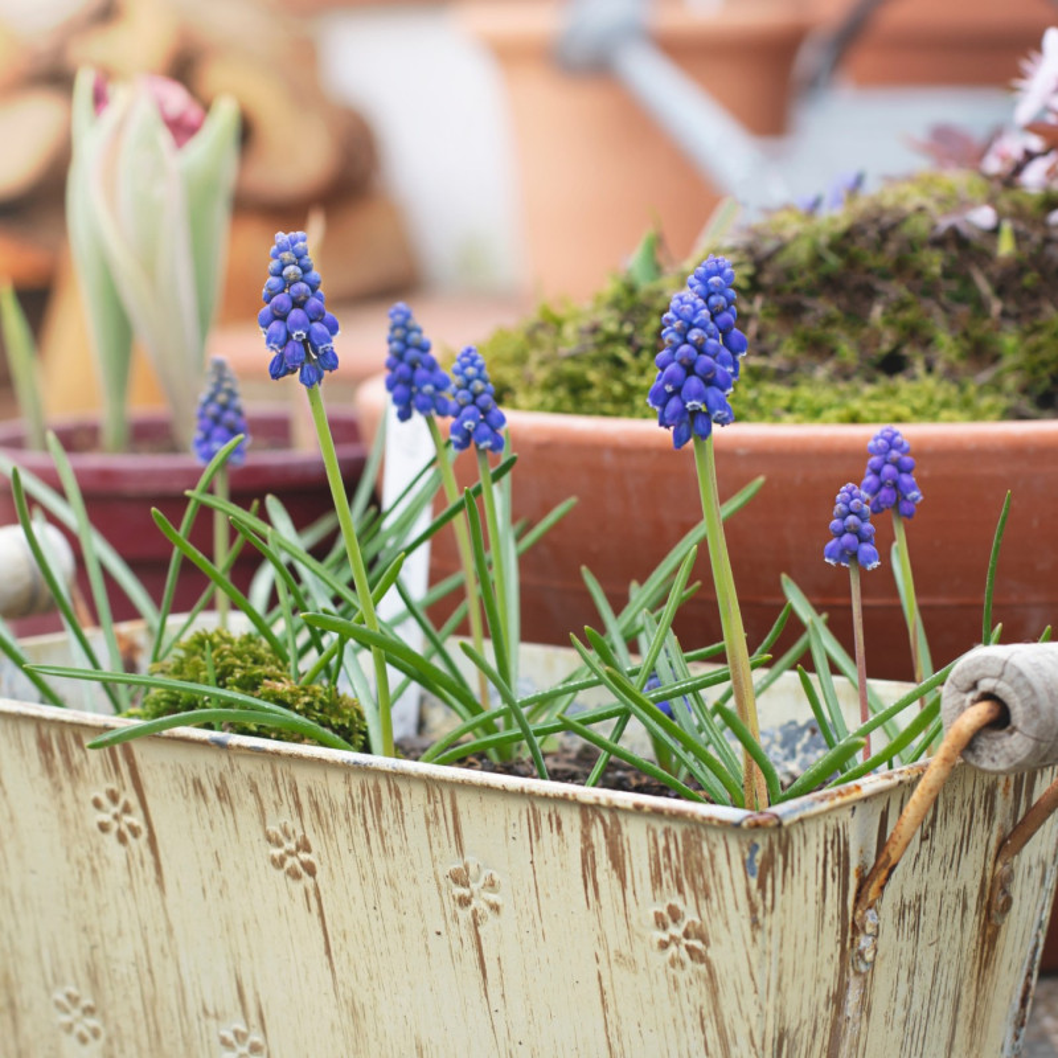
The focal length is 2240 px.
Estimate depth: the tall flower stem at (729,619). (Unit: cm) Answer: Approximately 57.2 centimeters.
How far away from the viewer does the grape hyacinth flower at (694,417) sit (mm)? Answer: It's 554 millimeters away.
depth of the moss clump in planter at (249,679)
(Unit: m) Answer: The moss clump in planter at (249,679) sits about 0.694 meters away.
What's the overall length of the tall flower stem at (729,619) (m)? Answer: 0.097 meters.
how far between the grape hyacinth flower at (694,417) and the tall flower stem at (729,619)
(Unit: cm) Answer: That's roughly 5.5 centimeters.
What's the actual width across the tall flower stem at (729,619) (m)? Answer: I'd estimate 0.005 meters.
